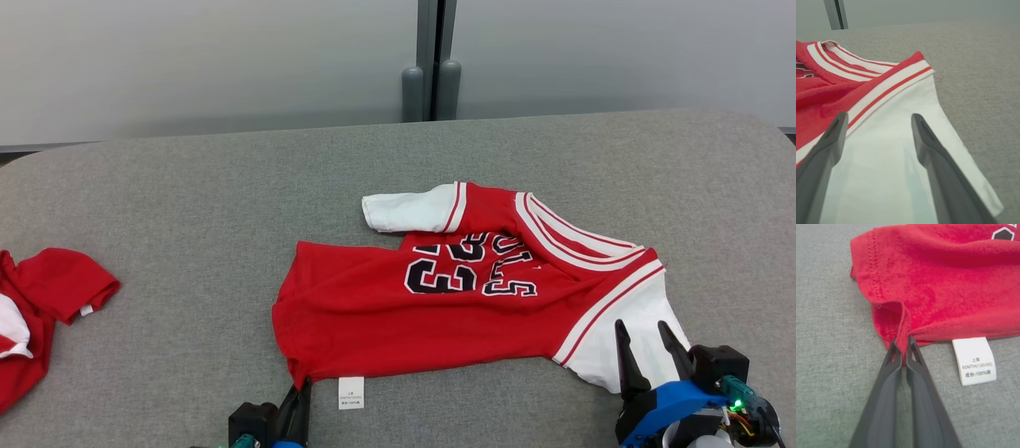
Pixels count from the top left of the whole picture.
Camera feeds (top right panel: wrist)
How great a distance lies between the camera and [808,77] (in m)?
0.17

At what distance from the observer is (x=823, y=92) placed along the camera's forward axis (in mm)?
135

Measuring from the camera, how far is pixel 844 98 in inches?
5.50

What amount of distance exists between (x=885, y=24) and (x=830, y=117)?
581 mm

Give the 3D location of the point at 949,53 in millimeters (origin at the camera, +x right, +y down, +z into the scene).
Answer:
(59, -84, 241)

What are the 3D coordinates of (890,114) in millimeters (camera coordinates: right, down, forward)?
(-15, 3, 144)

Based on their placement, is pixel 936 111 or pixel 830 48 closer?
pixel 936 111

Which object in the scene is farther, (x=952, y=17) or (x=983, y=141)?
(x=952, y=17)

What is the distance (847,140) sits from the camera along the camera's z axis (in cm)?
12.9

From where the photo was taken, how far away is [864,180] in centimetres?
11.4

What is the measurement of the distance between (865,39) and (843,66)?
11.7 centimetres

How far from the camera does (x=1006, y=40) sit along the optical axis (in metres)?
0.28

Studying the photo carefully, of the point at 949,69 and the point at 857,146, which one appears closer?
the point at 857,146

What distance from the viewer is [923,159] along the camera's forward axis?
8.8 centimetres

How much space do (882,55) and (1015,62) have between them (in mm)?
180

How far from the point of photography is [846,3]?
533 mm

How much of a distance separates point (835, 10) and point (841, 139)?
24.88 inches

